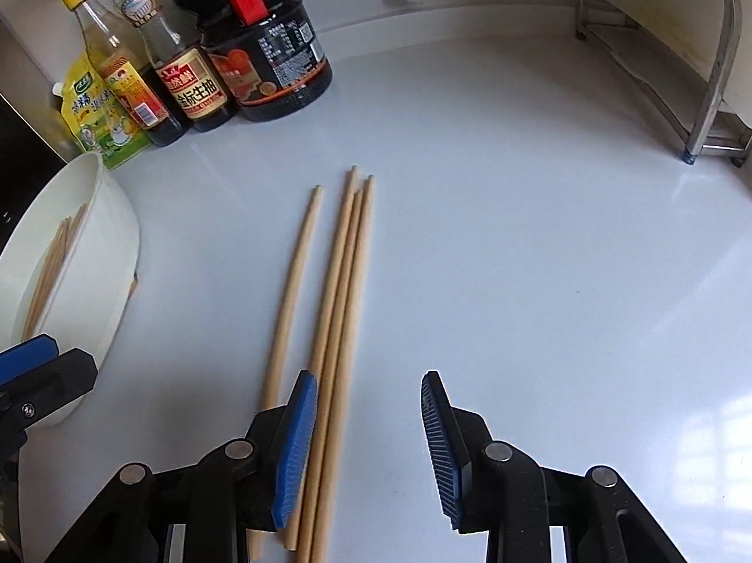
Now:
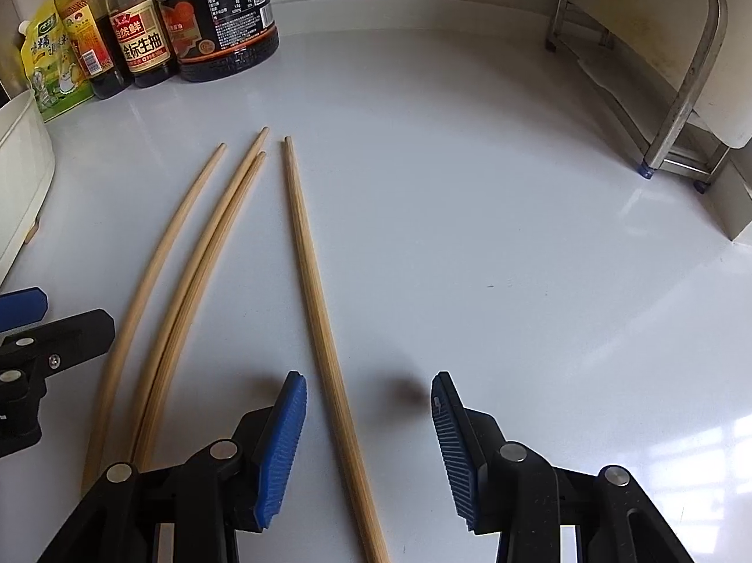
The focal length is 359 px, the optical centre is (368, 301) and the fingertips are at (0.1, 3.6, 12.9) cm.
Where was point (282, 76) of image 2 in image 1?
[343, 106]
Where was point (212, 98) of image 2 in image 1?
[281, 135]
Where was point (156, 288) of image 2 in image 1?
[294, 325]
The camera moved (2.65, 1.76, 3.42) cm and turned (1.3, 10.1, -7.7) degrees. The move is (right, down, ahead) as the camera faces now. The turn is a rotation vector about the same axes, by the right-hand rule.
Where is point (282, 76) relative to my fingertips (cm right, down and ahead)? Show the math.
In image 1: (343, 106)
Lens distortion: too large to triangulate
Depth: about 24.6 cm
Right of the camera: about -7.1 cm
Down from the camera: about -18.6 cm
Offset = (right, down, depth) - fingertips = (-7.1, -18.6, 24.6) - (0.1, 3.6, 12.9) = (-7.2, -22.2, 11.7) cm
Would closing now pinch that exact spot? no
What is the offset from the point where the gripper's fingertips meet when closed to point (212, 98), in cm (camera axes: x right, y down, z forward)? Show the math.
In image 1: (281, 135)
Lens distortion: too large to triangulate
Depth: about 23.9 cm
Right of the camera: about -12.8 cm
Down from the camera: about -16.7 cm
Offset = (right, down, depth) - fingertips = (-12.8, -16.7, 23.9) - (0.1, 3.6, 12.9) = (-12.9, -20.3, 11.0) cm
Would closing now pinch that exact spot? no
